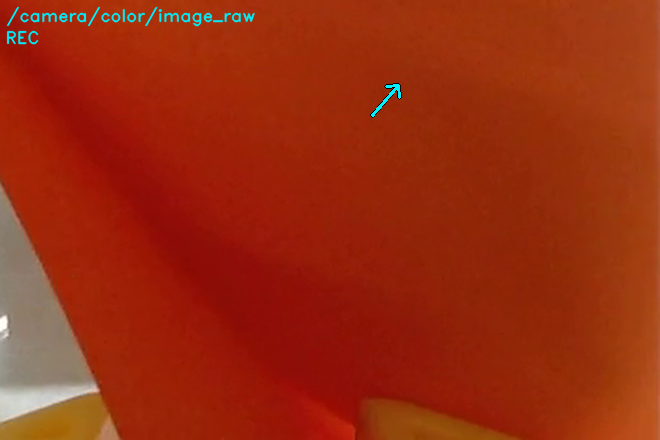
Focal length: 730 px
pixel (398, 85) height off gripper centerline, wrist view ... Up 0.04 m.
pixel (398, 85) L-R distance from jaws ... Right 0.02 m.
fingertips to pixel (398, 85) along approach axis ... 0.02 m.
